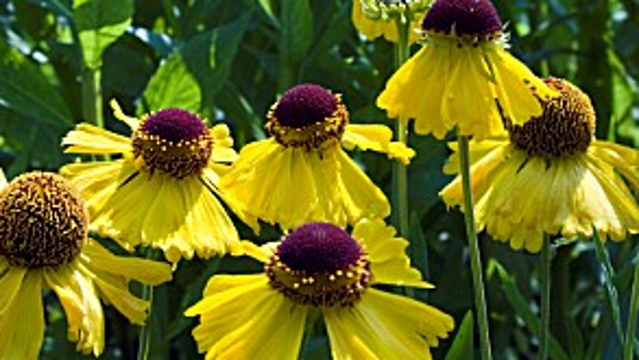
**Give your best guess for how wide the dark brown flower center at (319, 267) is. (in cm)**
1.9 centimeters

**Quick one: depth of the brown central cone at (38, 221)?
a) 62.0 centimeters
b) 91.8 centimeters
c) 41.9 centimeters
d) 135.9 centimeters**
c

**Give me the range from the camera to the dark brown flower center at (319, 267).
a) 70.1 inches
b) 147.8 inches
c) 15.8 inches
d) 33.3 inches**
c

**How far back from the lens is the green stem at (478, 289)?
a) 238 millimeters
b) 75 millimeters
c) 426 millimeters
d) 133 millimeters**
c

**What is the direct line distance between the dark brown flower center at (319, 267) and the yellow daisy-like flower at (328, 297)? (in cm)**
0.7 centimeters

